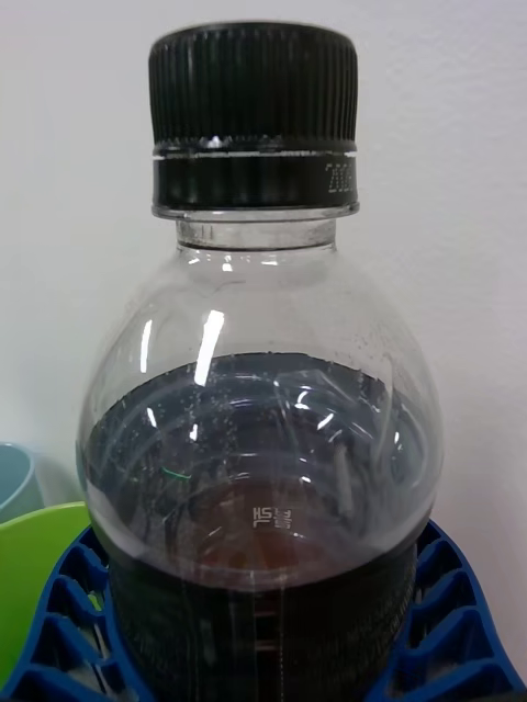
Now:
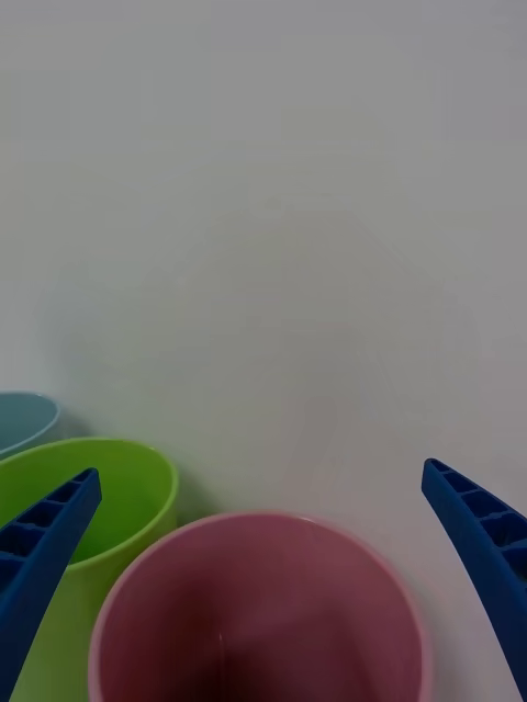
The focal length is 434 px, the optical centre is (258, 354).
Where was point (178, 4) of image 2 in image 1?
out of view
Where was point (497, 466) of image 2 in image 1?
out of view
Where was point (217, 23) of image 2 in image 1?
out of view
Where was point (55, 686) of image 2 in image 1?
out of view
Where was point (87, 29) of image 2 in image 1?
out of view
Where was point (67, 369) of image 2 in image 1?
[40, 414]
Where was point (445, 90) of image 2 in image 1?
out of view
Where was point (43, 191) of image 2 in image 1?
out of view
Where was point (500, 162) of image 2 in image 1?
out of view
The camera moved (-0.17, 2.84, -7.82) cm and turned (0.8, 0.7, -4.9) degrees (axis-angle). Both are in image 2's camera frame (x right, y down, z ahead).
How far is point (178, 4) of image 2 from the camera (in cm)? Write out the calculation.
Same point in image 1: out of view, so can't triangulate
Depth by eye: about 28.3 cm
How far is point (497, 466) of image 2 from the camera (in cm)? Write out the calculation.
Same point in image 1: out of view, so can't triangulate
Depth by eye: about 24.1 cm
